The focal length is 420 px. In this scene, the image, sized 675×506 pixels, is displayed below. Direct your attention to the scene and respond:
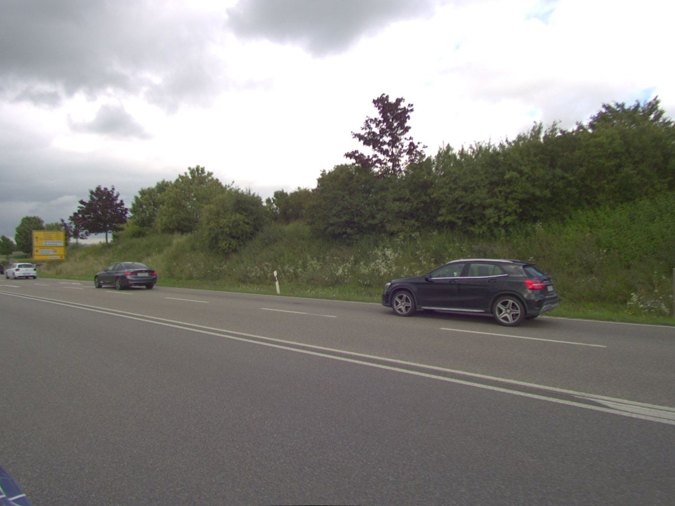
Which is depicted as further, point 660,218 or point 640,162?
point 640,162

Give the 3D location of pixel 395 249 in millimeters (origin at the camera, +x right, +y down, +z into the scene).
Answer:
(2808, -157, 20736)

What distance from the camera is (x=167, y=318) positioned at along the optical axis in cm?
1101

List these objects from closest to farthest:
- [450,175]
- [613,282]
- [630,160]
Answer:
[613,282], [630,160], [450,175]

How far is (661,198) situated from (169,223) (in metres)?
42.8

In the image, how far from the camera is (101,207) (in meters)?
47.9

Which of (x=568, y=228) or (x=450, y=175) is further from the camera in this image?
(x=450, y=175)

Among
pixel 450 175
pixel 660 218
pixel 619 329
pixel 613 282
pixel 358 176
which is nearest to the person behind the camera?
pixel 619 329

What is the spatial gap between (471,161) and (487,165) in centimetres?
189

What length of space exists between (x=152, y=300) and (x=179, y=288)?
26.3 feet

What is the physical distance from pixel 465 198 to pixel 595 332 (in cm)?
1036

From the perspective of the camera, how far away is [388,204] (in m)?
21.1

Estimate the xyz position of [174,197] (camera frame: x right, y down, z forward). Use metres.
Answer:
(-18.00, -5.98, 45.52)

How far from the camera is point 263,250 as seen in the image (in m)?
27.5

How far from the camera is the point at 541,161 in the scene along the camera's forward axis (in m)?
17.8

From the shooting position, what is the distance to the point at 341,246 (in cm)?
2368

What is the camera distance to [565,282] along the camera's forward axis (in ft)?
31.3

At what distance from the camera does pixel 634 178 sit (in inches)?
641

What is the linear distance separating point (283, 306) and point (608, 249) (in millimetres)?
11617

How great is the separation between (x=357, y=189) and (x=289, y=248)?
5.82 meters

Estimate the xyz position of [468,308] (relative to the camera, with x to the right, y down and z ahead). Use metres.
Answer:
(3.14, 1.31, 10.35)

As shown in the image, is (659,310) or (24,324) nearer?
(24,324)

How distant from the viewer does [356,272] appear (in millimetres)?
20176
